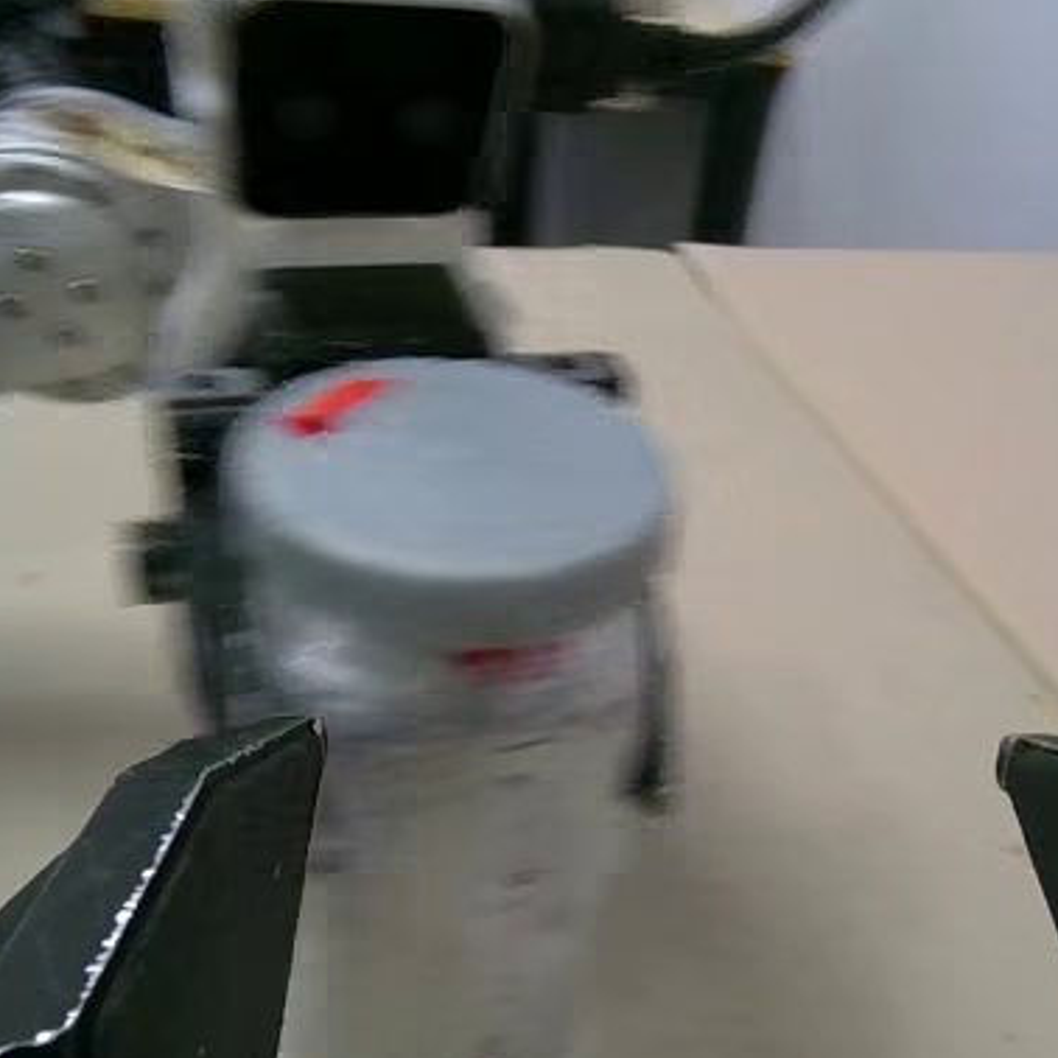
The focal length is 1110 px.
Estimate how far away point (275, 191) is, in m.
0.17
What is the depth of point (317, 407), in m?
0.12
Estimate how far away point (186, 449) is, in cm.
16.6
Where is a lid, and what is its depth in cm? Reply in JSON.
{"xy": [449, 502], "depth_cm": 10.9}
